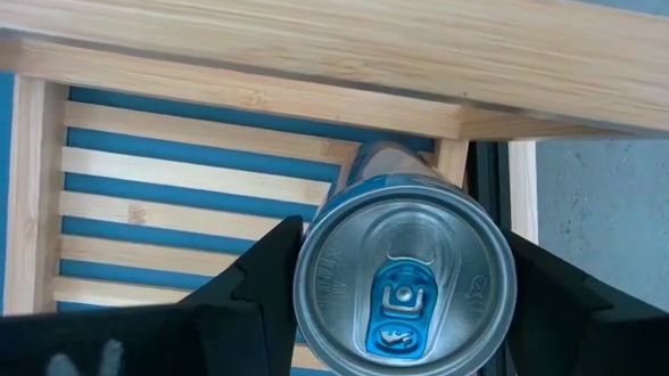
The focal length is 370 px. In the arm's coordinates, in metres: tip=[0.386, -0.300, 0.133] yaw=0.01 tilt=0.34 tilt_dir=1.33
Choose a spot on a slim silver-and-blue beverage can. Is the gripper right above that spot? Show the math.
Slim silver-and-blue beverage can: at (405, 277)
Where the gripper would land: (402, 244)
Gap right in the picture ~ -0.002 m
Gap up in the picture ~ -0.005 m
Picture right, in the arm's axes = (cos(yaw), sin(yaw)) = (cos(0.01), sin(0.01)) = (1.000, 0.010)
Picture up, in the arm's axes = (-sin(yaw), cos(yaw)) = (-0.010, 1.000)
Move = gap right * picture right + gap up * picture up = -0.002 * (1.000, 0.010) + (-0.005) * (-0.010, 1.000) = (-0.002, -0.005) m
Target = tip + move = (0.386, -0.300) + (-0.002, -0.005) = (0.384, -0.305) m
Distance to move = sqrt((-0.002)**2 + (-0.005)**2) = 0.005 m
Lined up (within 0.02 m)? 0.005 < 0.02, so yes
